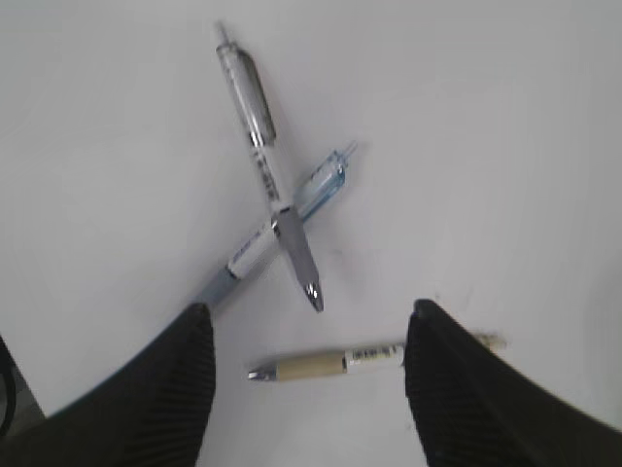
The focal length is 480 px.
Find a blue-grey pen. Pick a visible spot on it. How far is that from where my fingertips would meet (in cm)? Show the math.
Where the fingertips would meet: pixel (308, 315), depth ~ 12.1 cm
Blue-grey pen: pixel (238, 65), depth ~ 23.5 cm
Forward = object depth - fingertip depth = 23.5 - 12.1 = 11.4 cm
Right of the fingertips ~ -3.5 cm
Down from the fingertips ~ -9.9 cm
Total distance = sqrt(forward**2 + right**2 + down**2) = sqrt(11.4**2 + (-3.5)**2 + (-9.9)**2) = 15.5 cm
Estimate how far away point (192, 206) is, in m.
0.256
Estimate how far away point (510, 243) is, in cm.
27.3
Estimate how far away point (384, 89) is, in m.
0.251
